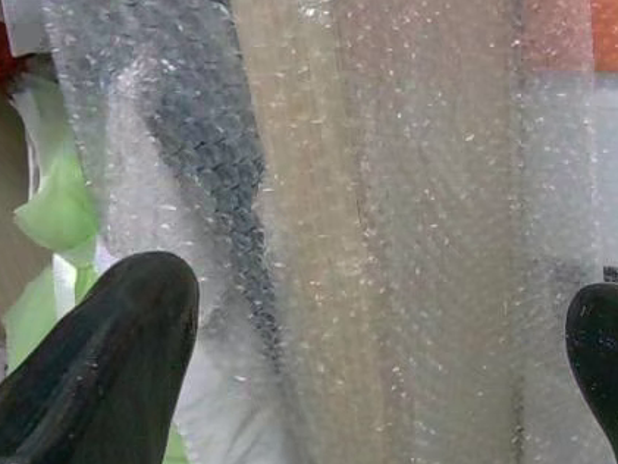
Question: what depth is the point at (510, 237) at
(Unit: m) No need to be exact.
Answer: Roughly 0.38 metres

Question: distance camera the point at (355, 0)
(Unit: m) No need to be exact.
Answer: Roughly 0.23 metres

Question: Depth estimate for the point at (488, 319), please. (Unit: m) No need to be exact.
Answer: Roughly 0.38 metres

Question: Compute the depth of the point at (93, 37) in camera coordinates. (Unit: m) No need to be exact.
Answer: Roughly 0.32 metres

Question: How distant is the point at (206, 435) from the point at (366, 37) in m? No need to be exact.
Answer: Roughly 0.45 metres

Question: What distance separates the point at (366, 37) from the camera in m? No need to be exact.
Answer: Roughly 0.24 metres

Question: I'd like the distance from the camera to the point at (206, 435). (Unit: m) No need to be exact.
Answer: Roughly 0.57 metres

